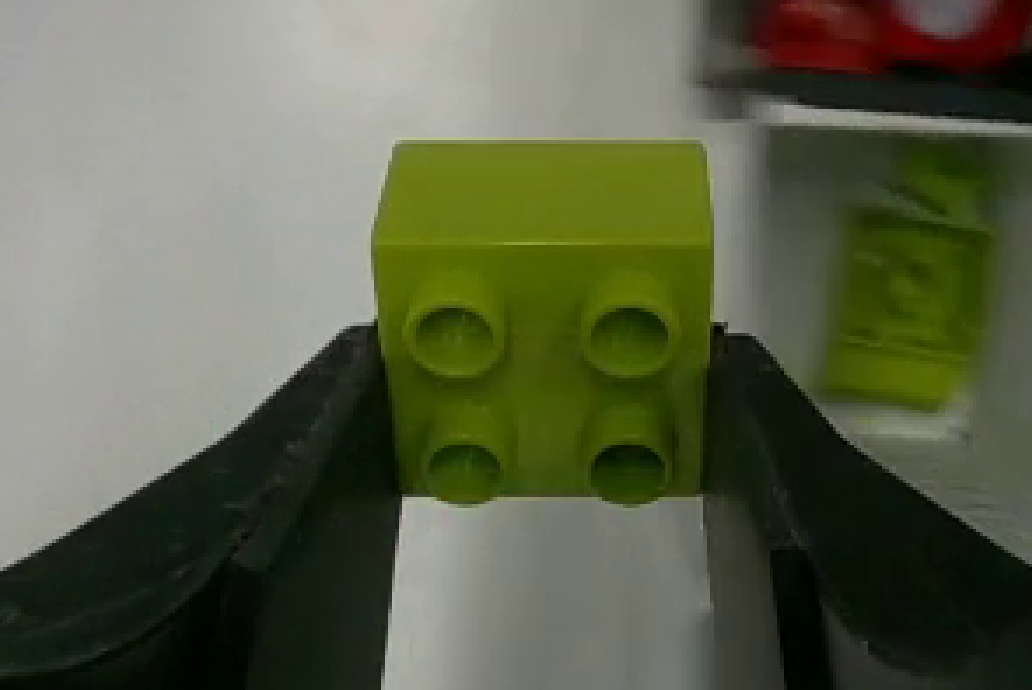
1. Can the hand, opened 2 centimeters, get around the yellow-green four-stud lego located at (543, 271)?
no
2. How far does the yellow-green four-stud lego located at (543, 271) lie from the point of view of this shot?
12.5 centimeters
